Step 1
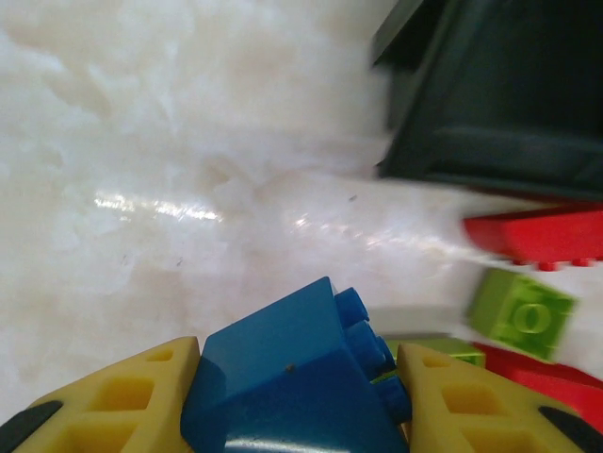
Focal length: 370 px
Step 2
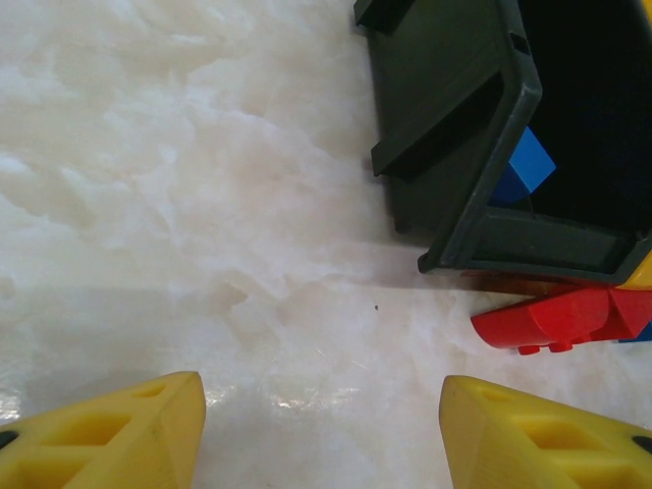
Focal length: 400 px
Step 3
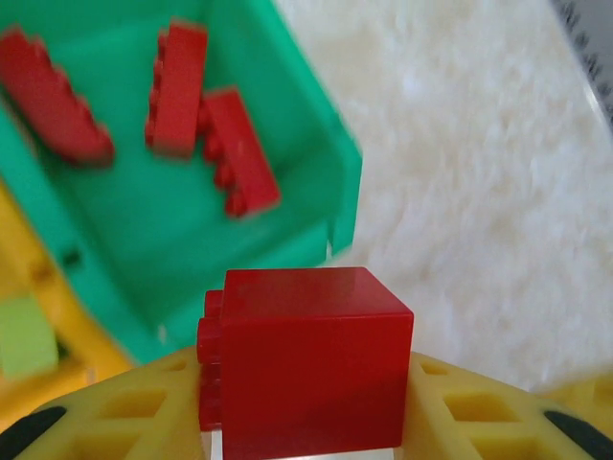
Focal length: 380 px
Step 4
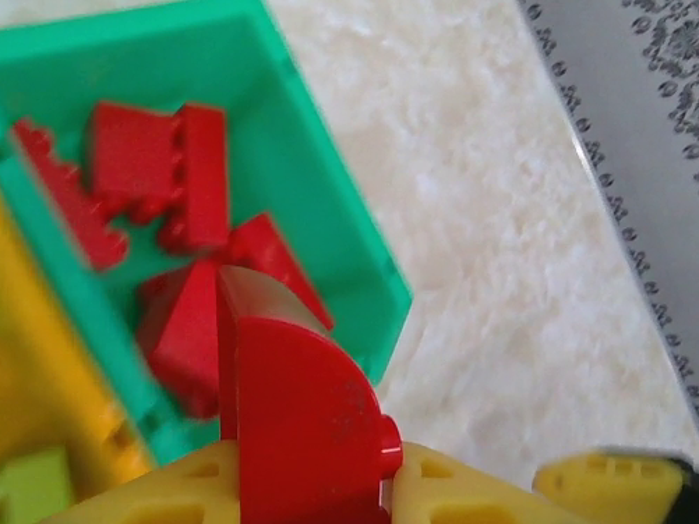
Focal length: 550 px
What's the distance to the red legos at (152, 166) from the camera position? The red legos at (152, 166) sits about 221 millimetres away.
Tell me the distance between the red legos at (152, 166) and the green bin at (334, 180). Close to 75 millimetres.
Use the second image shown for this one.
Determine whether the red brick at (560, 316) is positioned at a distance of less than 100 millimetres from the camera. No.
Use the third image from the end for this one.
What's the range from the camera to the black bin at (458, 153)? It's about 142 millimetres away.
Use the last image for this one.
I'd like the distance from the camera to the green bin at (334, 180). Somewhere near 220 millimetres.
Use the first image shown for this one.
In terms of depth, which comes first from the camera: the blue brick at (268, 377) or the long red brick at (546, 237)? The blue brick sits closer.
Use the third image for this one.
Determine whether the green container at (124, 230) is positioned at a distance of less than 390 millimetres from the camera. Yes.
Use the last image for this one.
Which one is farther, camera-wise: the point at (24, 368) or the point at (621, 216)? The point at (621, 216) is farther.
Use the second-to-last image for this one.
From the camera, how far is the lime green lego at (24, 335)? Around 151 millimetres.
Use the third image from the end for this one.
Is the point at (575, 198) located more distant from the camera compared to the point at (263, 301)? Yes.
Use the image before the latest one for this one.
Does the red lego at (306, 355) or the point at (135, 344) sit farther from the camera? The point at (135, 344), I'd say.
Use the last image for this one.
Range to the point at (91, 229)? The camera is 202 millimetres from the point at (91, 229).
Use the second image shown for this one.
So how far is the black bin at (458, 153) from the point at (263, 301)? The distance is about 88 millimetres.
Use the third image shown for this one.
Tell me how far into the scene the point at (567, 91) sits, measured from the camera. Maybe 336 millimetres.
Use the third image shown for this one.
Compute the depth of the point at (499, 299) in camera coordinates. Depth: 281 millimetres.
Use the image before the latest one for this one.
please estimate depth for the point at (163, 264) 197 millimetres or so.
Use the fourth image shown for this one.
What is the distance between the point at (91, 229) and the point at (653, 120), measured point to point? Around 494 millimetres, point to point.
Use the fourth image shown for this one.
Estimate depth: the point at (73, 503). About 183 millimetres from the camera.
